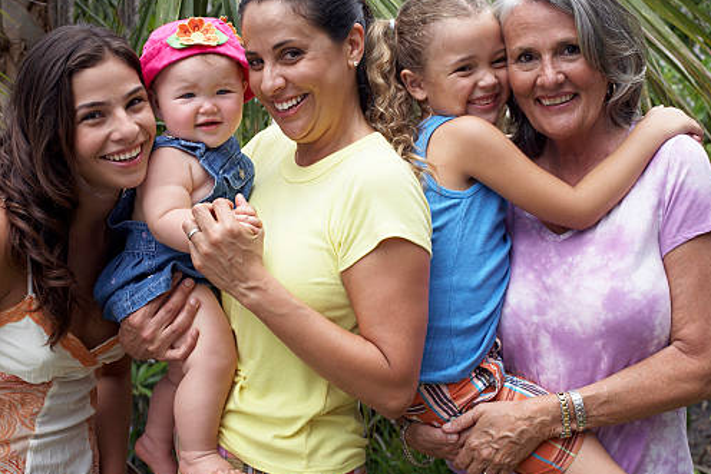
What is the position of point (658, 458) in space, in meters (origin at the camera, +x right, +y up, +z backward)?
(0.70, -0.51, -2.09)

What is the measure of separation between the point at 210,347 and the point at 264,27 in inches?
29.5

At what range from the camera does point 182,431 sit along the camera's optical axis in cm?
208

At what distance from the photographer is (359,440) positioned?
210 cm

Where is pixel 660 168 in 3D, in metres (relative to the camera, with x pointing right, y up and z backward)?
(0.68, 0.15, -2.03)

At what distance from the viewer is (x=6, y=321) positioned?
2.09 m

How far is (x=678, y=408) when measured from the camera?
6.91ft

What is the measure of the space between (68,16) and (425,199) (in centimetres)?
202

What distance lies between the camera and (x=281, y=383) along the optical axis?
205 cm

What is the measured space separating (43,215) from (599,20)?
135 centimetres

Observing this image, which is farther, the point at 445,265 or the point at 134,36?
the point at 134,36

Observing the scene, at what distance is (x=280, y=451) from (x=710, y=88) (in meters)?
1.78

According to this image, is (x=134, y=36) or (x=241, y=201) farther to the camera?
(x=134, y=36)

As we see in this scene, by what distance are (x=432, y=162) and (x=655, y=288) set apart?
22.6 inches

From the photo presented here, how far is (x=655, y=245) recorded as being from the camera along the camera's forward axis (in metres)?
2.01

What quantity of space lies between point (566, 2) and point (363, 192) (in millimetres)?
654

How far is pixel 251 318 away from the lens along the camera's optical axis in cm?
210

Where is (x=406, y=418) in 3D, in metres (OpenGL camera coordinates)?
(0.13, -0.45, -2.22)

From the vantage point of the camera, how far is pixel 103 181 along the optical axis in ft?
6.90

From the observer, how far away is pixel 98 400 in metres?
2.52

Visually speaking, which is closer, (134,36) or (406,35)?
(406,35)
